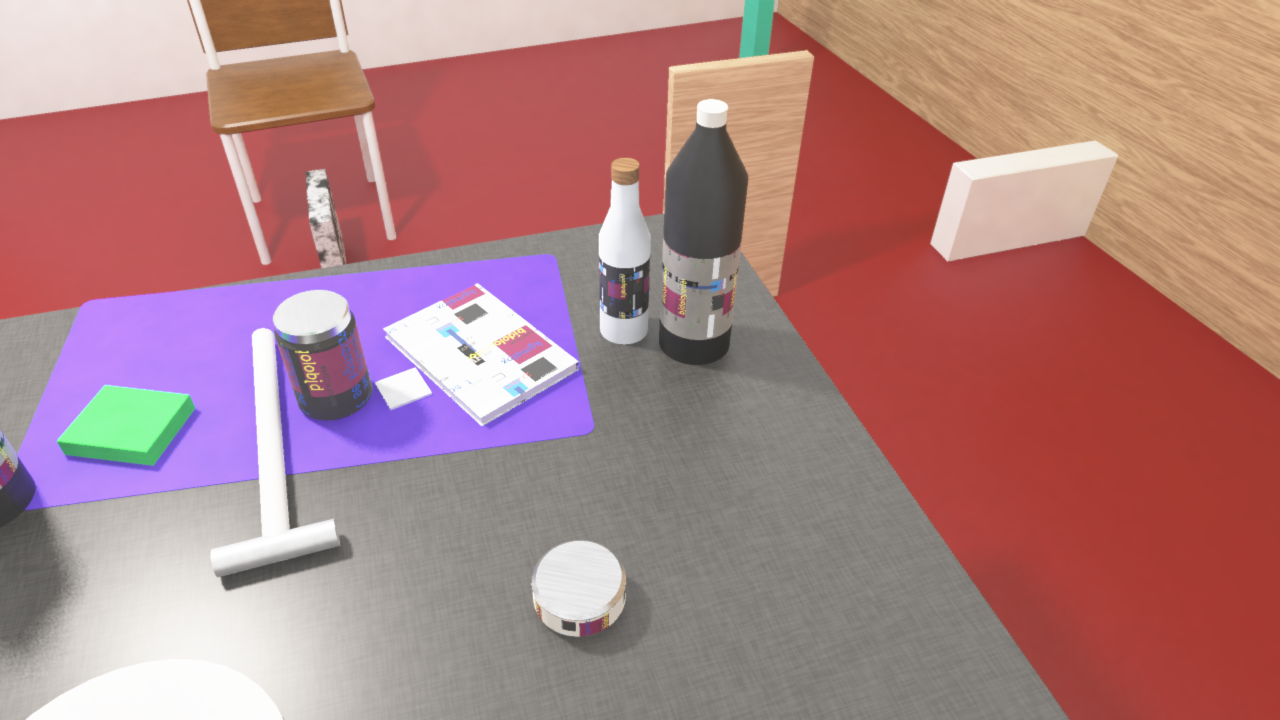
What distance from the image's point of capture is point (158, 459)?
3.064ft

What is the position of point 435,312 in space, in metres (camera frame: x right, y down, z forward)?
(-0.256, -0.059, 1.104)

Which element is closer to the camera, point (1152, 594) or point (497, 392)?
point (497, 392)

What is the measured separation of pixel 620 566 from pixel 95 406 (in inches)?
24.03

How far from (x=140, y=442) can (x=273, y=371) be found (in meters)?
0.153

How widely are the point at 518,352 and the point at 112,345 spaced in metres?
0.494

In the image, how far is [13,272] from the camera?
8.666 feet

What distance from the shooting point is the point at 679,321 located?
1.025 meters

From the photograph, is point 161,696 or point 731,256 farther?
point 731,256

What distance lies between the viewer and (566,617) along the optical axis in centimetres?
76.7

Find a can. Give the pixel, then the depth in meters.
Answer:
[579, 588], 0.785 meters

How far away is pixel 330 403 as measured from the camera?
95.7cm

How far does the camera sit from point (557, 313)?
112.9cm

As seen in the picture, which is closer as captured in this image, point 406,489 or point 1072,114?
point 406,489

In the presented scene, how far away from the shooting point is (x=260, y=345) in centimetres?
103.4

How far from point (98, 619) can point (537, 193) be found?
2381 millimetres

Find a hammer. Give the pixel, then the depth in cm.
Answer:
(271, 482), 88.0 cm

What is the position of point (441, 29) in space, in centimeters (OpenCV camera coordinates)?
(-84.8, -141.1, 377.2)

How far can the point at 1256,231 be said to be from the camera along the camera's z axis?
7.713 ft
